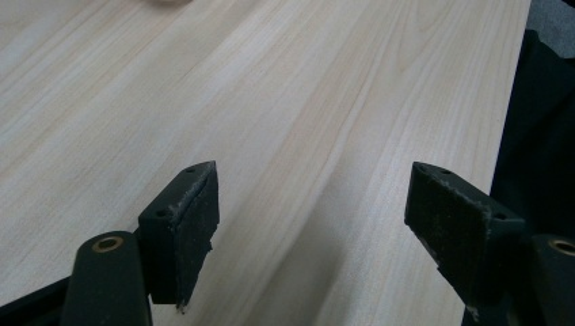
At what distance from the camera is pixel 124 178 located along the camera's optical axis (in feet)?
0.403

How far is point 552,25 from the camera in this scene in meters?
1.335

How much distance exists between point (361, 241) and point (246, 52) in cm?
11.2

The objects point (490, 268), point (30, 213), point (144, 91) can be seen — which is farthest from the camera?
point (144, 91)

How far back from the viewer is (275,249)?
0.124m

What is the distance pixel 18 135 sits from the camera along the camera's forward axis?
0.397ft

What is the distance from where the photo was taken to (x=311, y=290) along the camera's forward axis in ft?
0.395

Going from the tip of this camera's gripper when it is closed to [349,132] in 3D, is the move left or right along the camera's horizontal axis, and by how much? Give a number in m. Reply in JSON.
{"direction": "right", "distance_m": 0.022}

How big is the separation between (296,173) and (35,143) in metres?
0.111

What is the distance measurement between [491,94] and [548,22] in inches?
66.30

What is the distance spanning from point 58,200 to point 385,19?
0.200 meters

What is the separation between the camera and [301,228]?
129 millimetres

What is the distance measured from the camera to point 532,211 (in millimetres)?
237

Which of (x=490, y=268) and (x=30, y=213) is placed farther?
(x=30, y=213)

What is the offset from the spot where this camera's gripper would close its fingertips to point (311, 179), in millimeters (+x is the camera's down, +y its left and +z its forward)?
(0, -1, 25)

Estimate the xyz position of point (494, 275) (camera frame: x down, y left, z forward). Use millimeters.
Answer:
(26, -49, 69)

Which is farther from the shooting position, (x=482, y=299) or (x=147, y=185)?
(x=147, y=185)

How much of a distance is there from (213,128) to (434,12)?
172 millimetres

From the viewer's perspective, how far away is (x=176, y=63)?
148 mm

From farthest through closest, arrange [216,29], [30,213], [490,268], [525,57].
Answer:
1. [525,57]
2. [216,29]
3. [30,213]
4. [490,268]

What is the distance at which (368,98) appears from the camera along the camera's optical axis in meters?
0.162

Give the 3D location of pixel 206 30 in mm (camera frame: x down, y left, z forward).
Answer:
(-72, 44, 158)

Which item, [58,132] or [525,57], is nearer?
[58,132]

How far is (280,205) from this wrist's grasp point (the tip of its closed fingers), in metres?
0.024

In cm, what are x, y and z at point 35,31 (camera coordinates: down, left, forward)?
(-6.2, 12.0, 13.9)

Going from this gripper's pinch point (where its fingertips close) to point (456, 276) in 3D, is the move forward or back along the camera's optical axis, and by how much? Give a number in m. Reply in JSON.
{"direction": "back", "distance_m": 0.037}
